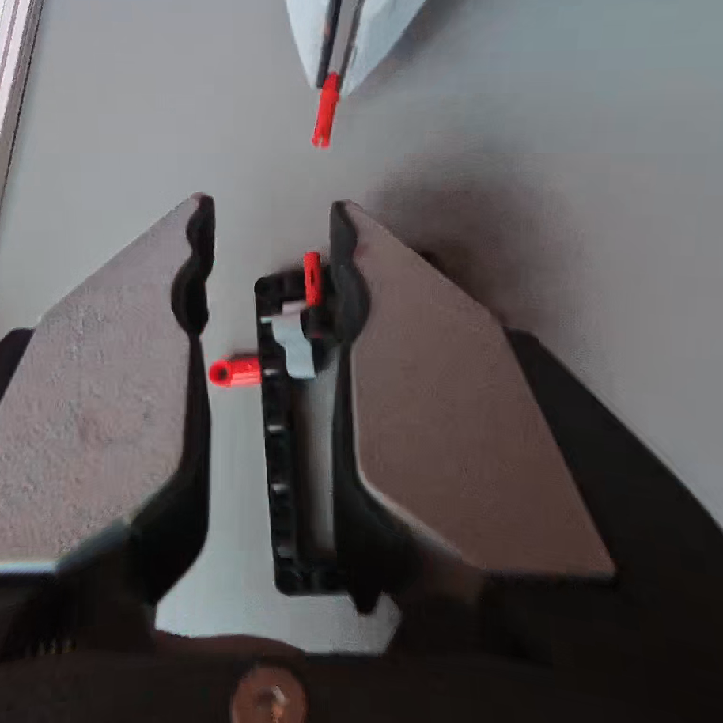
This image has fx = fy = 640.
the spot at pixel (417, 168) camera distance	7.9 inches.
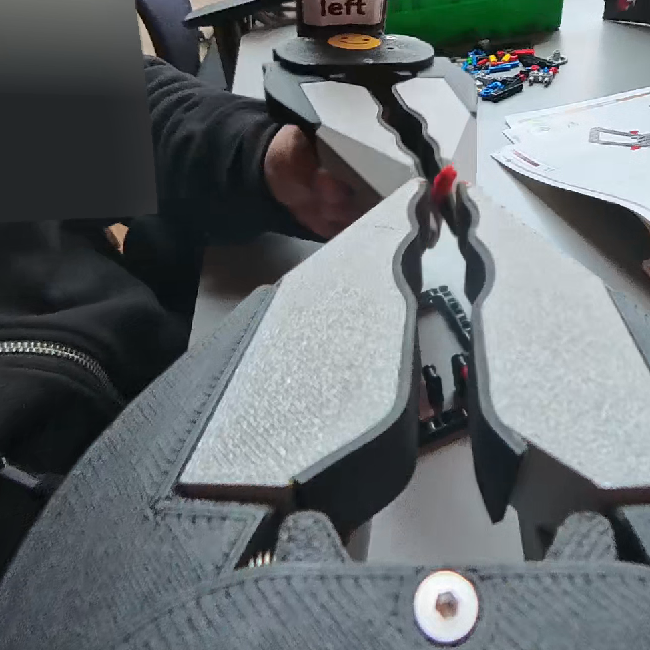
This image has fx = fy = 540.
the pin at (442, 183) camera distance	5.3 inches.
